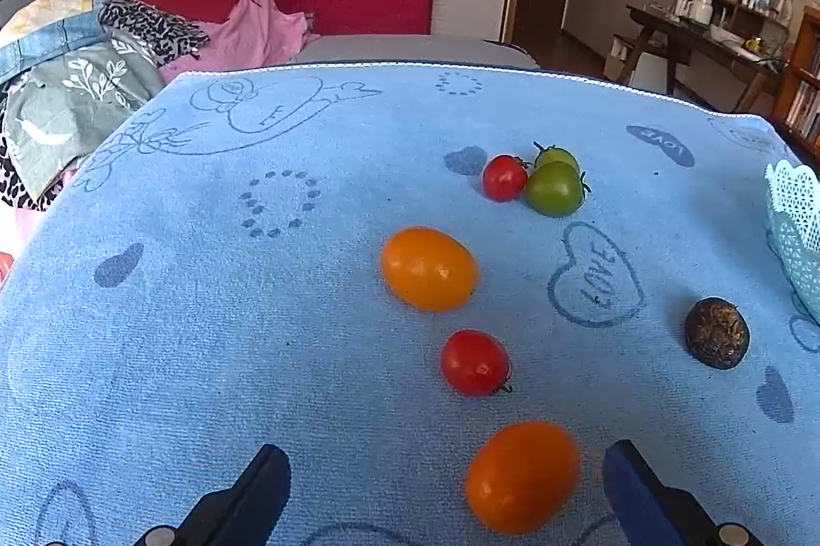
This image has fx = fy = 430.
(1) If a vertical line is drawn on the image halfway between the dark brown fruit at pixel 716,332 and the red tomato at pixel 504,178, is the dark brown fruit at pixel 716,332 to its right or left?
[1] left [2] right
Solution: 2
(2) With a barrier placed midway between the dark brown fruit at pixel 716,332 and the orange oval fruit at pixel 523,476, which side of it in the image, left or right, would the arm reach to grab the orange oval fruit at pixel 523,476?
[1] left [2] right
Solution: 1
